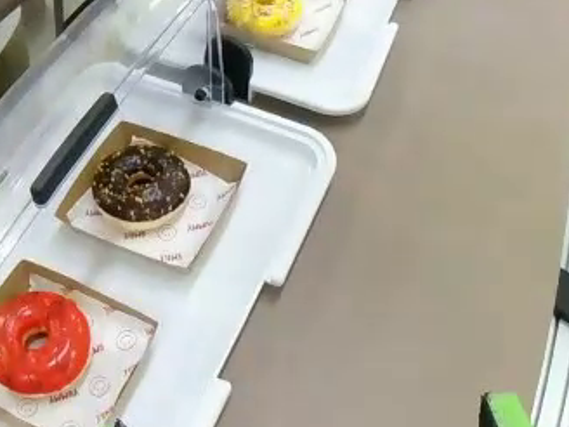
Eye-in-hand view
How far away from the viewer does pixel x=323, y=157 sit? Its depth is about 62.6 cm.
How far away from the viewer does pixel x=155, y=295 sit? Its depth is about 54.6 cm.
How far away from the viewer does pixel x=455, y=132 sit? Its depth is about 69.5 cm.
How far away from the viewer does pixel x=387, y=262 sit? Its depth is about 59.5 cm.
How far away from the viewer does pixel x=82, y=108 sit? Its depth is about 41.3 cm.
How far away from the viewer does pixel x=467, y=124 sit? Its depth is about 70.5 cm.
